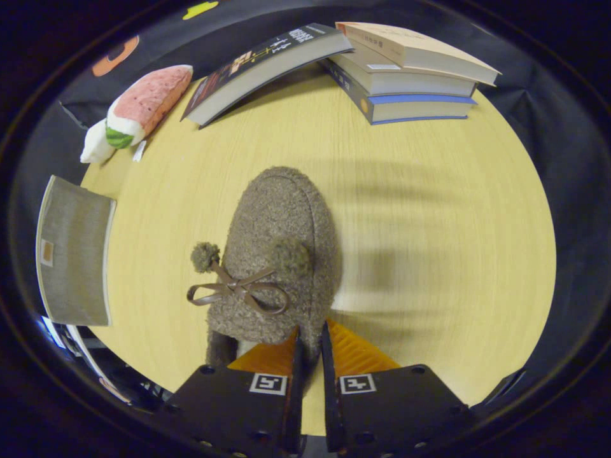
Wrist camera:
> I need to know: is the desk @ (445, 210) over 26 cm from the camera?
No
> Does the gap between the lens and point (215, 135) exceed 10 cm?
Yes
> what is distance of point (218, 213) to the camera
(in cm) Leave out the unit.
19.9
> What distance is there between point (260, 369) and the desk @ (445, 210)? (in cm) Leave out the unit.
19.9
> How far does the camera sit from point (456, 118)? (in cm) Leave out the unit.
17.7
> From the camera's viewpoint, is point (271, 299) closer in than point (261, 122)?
Yes
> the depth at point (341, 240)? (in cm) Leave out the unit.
16.8
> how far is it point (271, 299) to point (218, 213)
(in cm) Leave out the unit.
12.7
